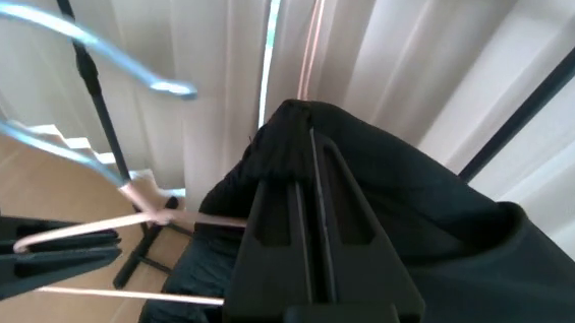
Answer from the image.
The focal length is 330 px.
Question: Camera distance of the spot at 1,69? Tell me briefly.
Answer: The spot at 1,69 sits about 87cm away.

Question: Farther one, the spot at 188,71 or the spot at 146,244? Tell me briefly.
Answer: My answer is the spot at 146,244.

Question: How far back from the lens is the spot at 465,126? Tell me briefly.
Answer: Close to 70cm.

